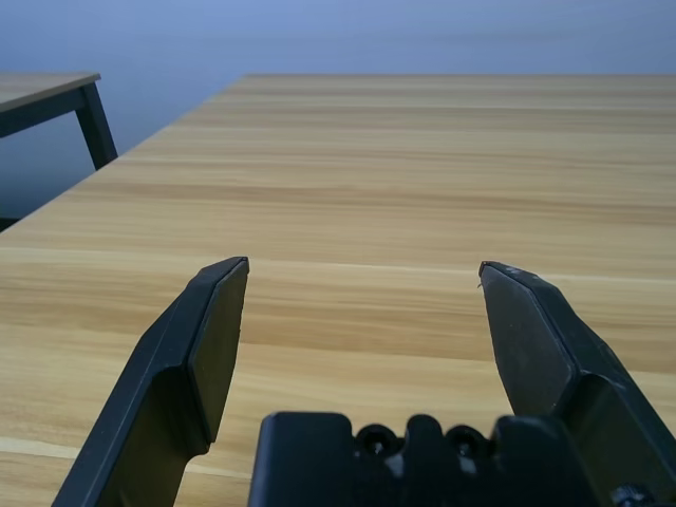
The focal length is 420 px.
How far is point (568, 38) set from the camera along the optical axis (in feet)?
2.802

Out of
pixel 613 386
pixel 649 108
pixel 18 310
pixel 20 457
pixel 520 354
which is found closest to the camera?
pixel 613 386

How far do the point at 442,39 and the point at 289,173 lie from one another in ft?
2.095

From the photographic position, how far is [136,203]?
416 millimetres

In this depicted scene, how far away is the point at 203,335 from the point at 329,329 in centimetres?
17.6

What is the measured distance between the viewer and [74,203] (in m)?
0.422

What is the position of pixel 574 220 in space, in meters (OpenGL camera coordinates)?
(0.202, 0.030, -0.355)

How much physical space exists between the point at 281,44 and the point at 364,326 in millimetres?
927

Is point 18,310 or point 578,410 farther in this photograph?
point 18,310

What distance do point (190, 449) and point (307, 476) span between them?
0.038 m

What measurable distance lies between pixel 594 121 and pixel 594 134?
0.224ft

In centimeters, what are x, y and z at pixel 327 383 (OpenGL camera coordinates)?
(-0.6, -6.8, -21.8)

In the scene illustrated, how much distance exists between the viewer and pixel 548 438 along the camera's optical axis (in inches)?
2.37

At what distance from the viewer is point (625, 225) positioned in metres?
0.345

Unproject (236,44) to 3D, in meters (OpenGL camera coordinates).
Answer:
(-0.254, 0.520, -1.024)

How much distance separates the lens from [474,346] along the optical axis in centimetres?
23.7

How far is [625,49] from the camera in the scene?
84.2 centimetres

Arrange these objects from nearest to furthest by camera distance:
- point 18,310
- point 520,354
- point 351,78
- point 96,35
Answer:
point 520,354 → point 18,310 → point 351,78 → point 96,35

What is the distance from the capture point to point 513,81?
2.747 feet

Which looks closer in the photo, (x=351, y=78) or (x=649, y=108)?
(x=649, y=108)

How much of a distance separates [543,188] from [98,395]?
0.407 metres

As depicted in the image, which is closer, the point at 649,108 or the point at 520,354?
the point at 520,354

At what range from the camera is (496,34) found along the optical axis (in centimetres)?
87.5
